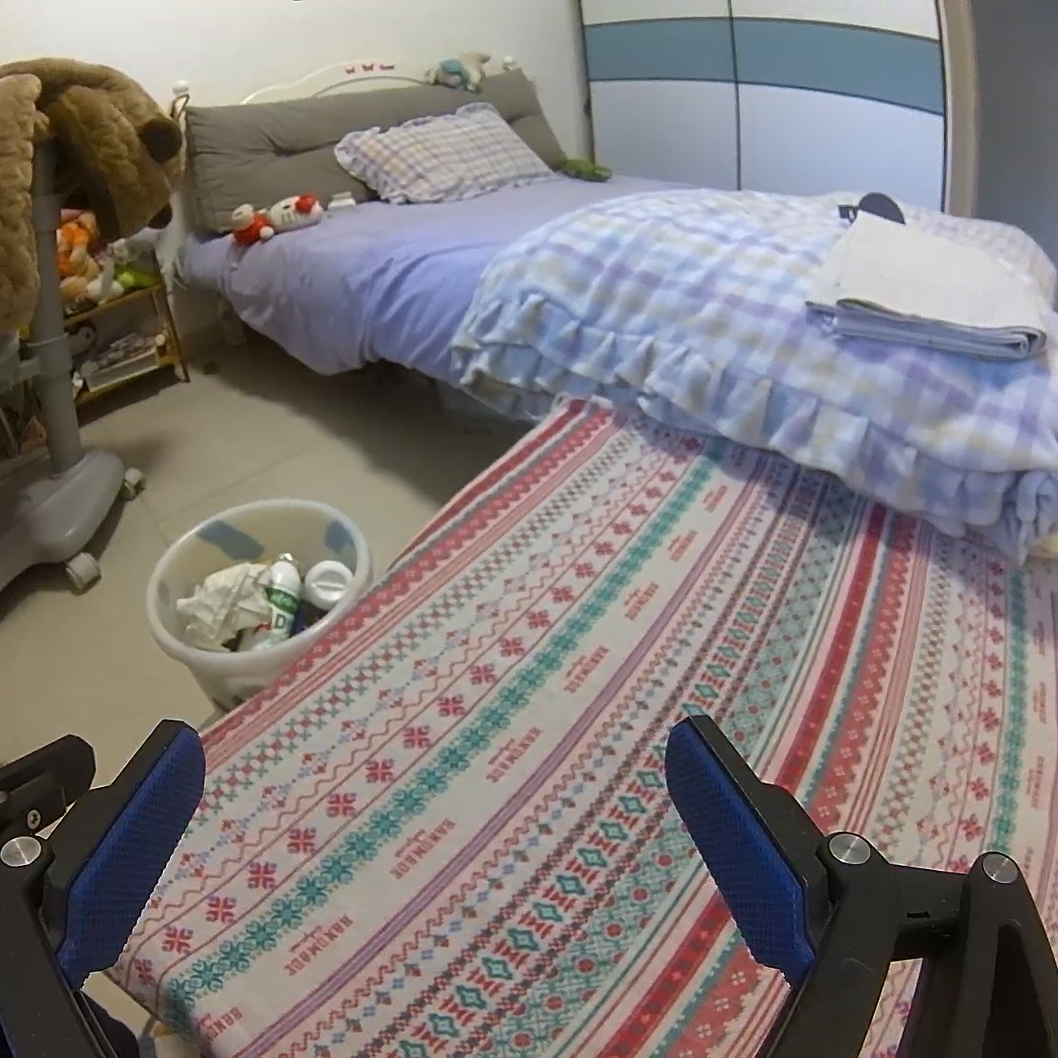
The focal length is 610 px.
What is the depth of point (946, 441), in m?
0.341
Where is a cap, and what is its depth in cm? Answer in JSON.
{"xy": [328, 583], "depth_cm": 45.2}
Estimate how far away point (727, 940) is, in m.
0.216
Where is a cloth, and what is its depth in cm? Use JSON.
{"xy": [599, 652], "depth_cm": 36.1}
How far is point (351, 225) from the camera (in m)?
1.238
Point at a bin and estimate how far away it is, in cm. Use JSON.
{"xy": [176, 619], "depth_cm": 45.0}
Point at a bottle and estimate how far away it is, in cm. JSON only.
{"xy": [283, 591], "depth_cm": 47.0}
